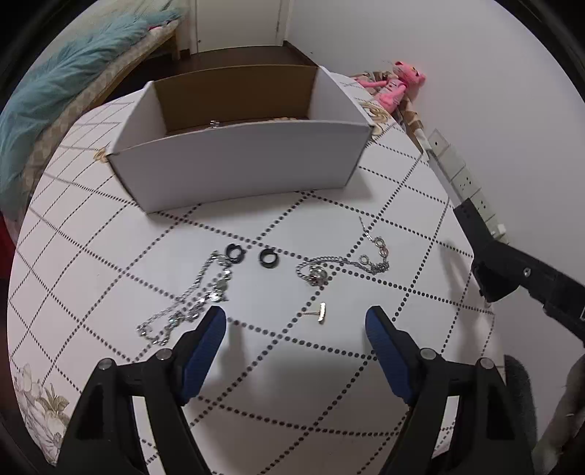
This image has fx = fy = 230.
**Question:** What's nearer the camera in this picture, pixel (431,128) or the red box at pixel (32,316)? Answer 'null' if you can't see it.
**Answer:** null

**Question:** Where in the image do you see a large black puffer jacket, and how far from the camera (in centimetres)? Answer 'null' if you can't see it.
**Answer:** null

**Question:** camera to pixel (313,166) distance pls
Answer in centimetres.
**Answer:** 16.1 centimetres or so.

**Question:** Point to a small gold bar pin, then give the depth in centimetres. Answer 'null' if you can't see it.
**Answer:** (320,313), 14.5 centimetres

